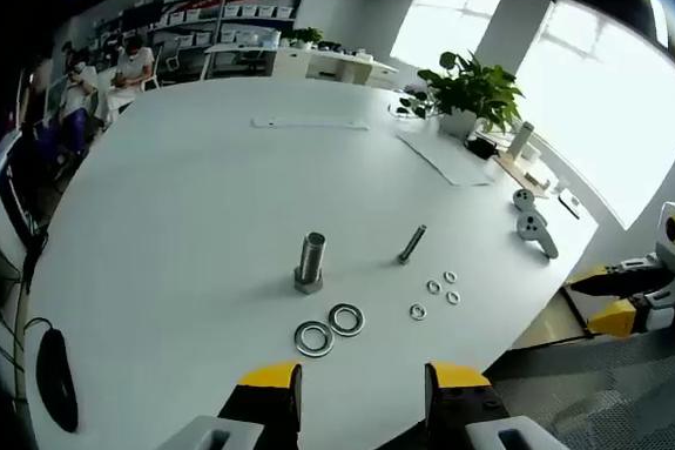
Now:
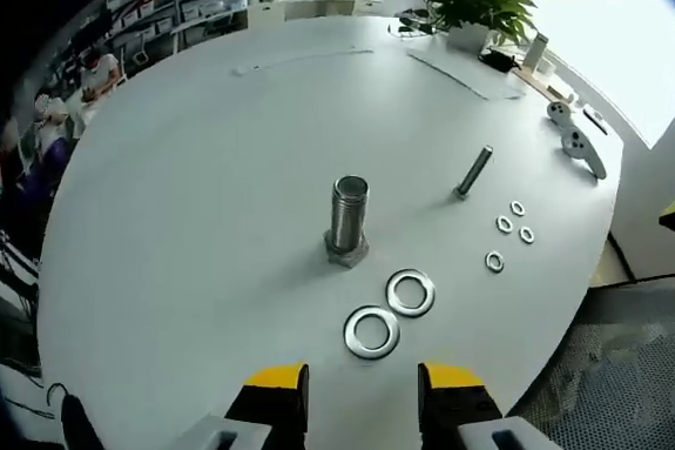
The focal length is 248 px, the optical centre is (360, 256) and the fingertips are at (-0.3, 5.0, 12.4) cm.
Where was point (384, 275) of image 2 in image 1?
[330, 304]
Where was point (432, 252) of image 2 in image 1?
[370, 295]
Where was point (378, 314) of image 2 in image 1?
[321, 329]
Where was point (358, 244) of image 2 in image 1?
[316, 280]
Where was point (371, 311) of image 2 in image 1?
[316, 326]
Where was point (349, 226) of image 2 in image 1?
[309, 265]
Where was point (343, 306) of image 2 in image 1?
[297, 319]
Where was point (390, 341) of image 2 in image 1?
[325, 348]
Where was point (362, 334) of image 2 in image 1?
[307, 339]
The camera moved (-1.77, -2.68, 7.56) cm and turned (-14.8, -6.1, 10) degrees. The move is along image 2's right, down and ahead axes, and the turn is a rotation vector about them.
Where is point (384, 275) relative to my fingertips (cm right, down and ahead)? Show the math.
Same point in image 1: (330, 304)
Lens distortion: small
Without the rotation = (330, 304) rotated by (14.8, 6.1, -10) degrees = (360, 242)
Parallax in y = 242 - 275 = -33 px
Pixels from centre = 242 - 256 = -14 px
Depth = (focal length · move down - pixels from centre · move ahead) / parallax = (248 · (-2.68) - (-14) · 7.56) / (-33) = (-664.64 - (-105.84)) / (-33) = -558.8 / (-33) = 16.9 cm
Right of the camera = (x - centre x) · depth / focal length = (384 - 360) · 16.9 / 248 = 1.6 cm
Down from the camera = (y - centre y) · depth / focal length = (275 - 256) · 16.9 / 248 = 1.3 cm
From the fingertips = (right, down, depth) - fingertips = (1.6, 1.3, 16.9) - (-0.3, 5.0, 12.4) = (1.9, -3.7, 4.5) cm
Between the fingers? no
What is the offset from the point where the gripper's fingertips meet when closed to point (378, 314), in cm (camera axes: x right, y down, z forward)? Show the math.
Same point in image 1: (321, 329)
Lens distortion: small
Without the rotation = (321, 329) rotated by (14.8, 6.1, -10) degrees = (356, 266)
Parallax in y = 266 - 314 = -48 px
Pixels from centre = 266 - 256 = 10 px
Depth = (focal length · move down - pixels from centre · move ahead) / parallax = (248 · (-2.68) - 10 · 7.56) / (-48) = (-664.64 - 75.6) / (-48) = -740.24 / (-48) = 15.4 cm
Right of the camera = (x - centre x) · depth / focal length = (378 - 360) · 15.4 / 248 = 1.1 cm
Down from the camera = (y - centre y) · depth / focal length = (314 - 256) · 15.4 / 248 = 3.6 cm
From the fingertips = (right, down, depth) - fingertips = (1.1, 3.6, 15.4) - (-0.3, 5.0, 12.4) = (1.4, -1.4, 3.0) cm
Between the fingers? no
